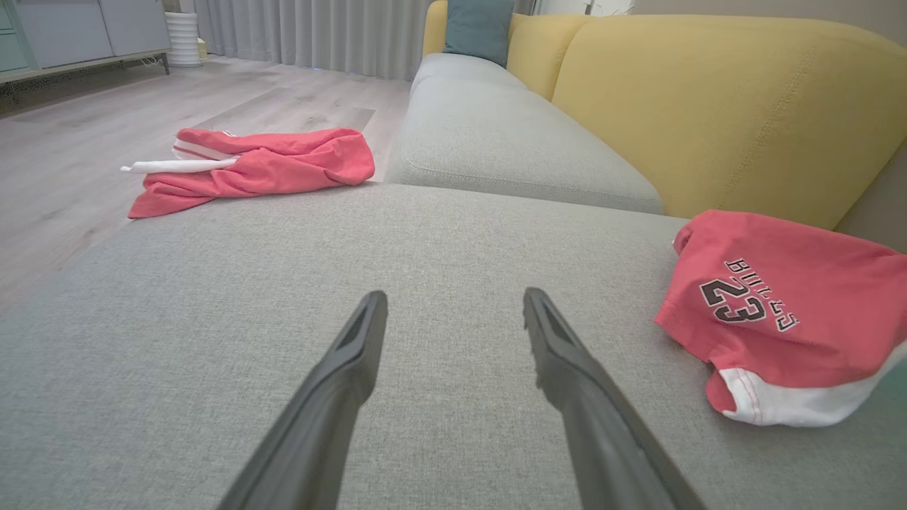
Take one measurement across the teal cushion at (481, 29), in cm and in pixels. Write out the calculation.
True size ≈ 43.2 cm
Opposite edges: (447, 25), (508, 33)
Size in the image = √((508 - 447)² + (33 - 25)²) = 62 px
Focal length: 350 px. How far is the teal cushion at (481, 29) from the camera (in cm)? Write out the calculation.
Distance = focal length · true size / size in the image = 350 · 43.2 / 62 = 243.9 cm
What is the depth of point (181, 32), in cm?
242.8
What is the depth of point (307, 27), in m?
3.11
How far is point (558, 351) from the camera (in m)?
0.08
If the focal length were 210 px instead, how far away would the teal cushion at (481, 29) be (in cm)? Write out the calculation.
Distance = focal length · true size / size in the image = 210 · 43.2 / 62 = 146.3 cm
